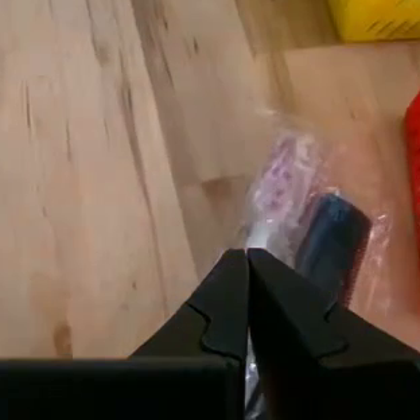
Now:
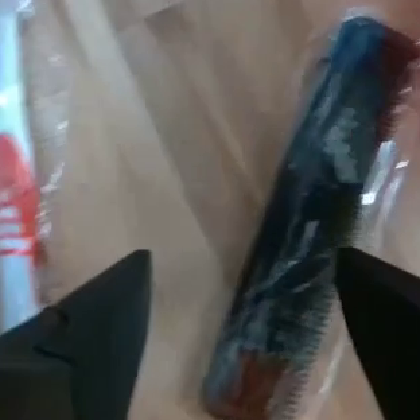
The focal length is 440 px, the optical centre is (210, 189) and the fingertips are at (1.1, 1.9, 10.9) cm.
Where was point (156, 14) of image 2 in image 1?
[211, 181]
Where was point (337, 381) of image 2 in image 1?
out of view
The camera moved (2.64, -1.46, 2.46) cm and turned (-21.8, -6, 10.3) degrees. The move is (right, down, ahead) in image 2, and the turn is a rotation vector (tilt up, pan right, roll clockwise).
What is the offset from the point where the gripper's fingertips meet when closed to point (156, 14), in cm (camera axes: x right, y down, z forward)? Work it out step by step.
In image 1: (211, 181)
Lens distortion: small
Without the rotation = (211, 181) rotated by (21.8, 6, -10.3) degrees = (242, -1)
Parallax in x = 242 - 156 = 86 px
Pixels from centre = 242 - 210 = 32 px
Depth = (focal length · move right - pixels from centre · move ahead) / parallax = (440 · 2.64 - 32 · 2.46) / 86 = (1161.6 - 78.72) / 86 = 1082.88 / 86 = 12.6 cm
Right of the camera = (x - centre x) · depth / focal length = (156 - 210) · 12.6 / 440 = -1.5 cm
Down from the camera = (y - centre y) · depth / focal length = (14 - 189) · 12.6 / 440 = -5.0 cm
Offset = (right, down, depth) - fingertips = (-1.5, -5.0, 12.6) - (1.1, 1.9, 10.9) = (-2.6, -6.9, 1.7) cm
If I closed now, would that point be between the fingertips? no
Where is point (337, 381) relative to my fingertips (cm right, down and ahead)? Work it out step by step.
In image 1: out of view, so can't triangulate
Estimated depth ≈ 13.7 cm
Right of the camera = (x - centre x) · depth / focal length = (337 - 210) · 13.7 / 440 = 4.0 cm
Down from the camera = (y - centre y) · depth / focal length = (381 - 189) · 13.7 / 440 = 6.0 cm
Offset = (right, down, depth) - fingertips = (4.0, 6.0, 13.7) - (1.1, 1.9, 10.9) = (2.9, 4.1, 2.8) cm
If I closed now, would that point be between the fingertips? no
